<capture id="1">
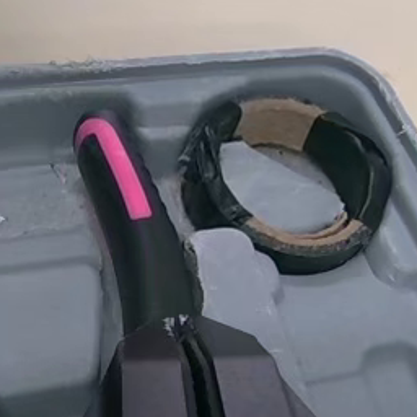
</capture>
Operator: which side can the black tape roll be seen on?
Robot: right
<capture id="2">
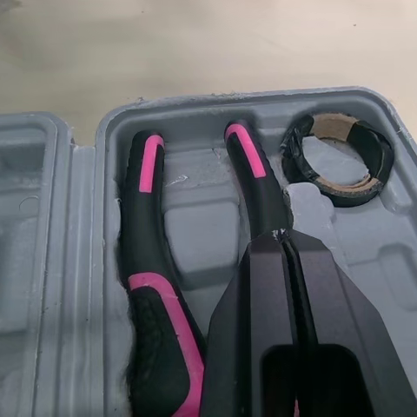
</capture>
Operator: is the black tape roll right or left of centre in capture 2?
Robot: right
